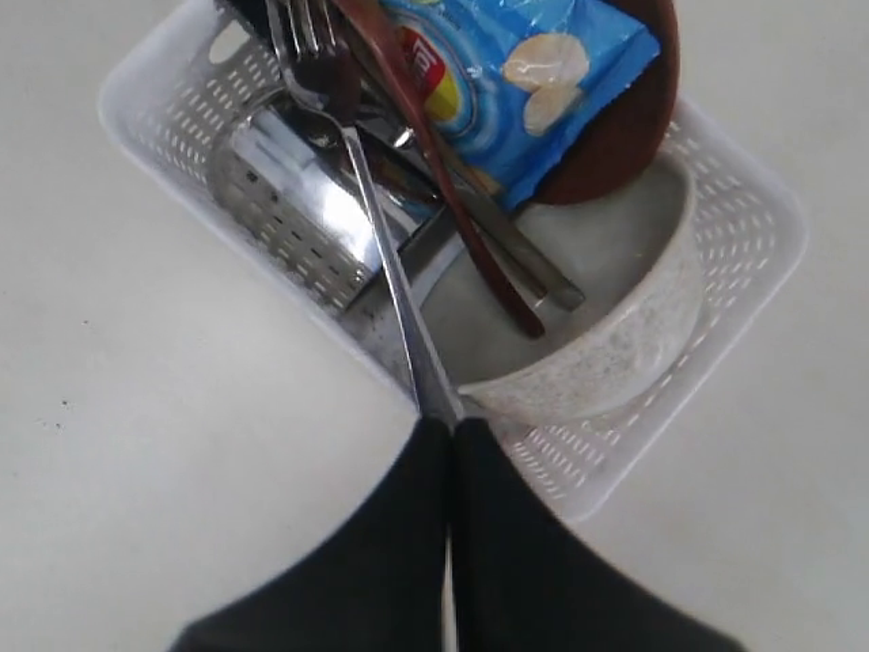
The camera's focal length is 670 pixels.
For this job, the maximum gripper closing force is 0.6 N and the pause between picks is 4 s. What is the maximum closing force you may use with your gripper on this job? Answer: My gripper's maximum closing force for this job is 0.6 N.
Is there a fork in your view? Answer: Yes, there is.
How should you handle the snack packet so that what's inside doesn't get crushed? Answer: Pinch it gently by a sealed edge and lift it slowly without squeezing the middle.
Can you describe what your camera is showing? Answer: My dark gripper is over a white perforated basket on a pale surface, holding a metal fork, a speckled bowl, a blue snack packet, a shiny metal container and some brown items.
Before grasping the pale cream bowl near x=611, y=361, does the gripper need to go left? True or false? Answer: False.
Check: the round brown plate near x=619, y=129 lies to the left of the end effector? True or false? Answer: False.
